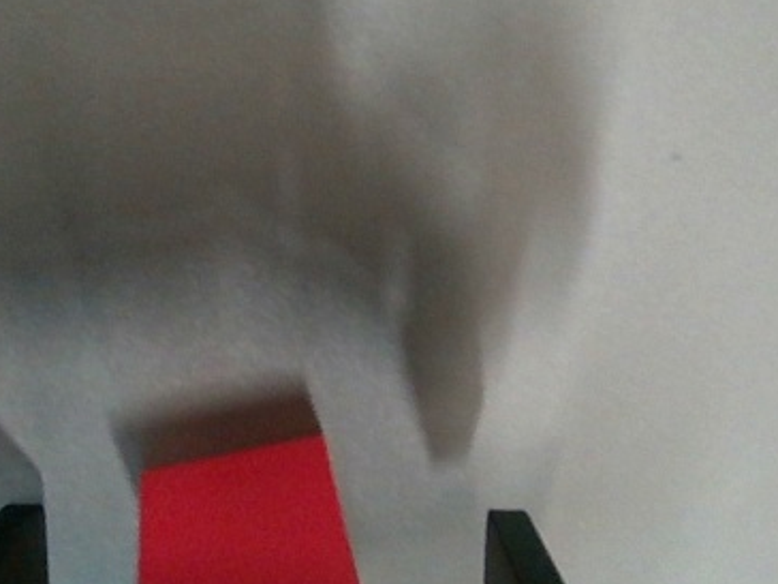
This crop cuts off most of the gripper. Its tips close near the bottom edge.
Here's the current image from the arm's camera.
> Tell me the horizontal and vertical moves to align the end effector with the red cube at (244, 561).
Shift 0.1 cm left and 1.8 cm up.
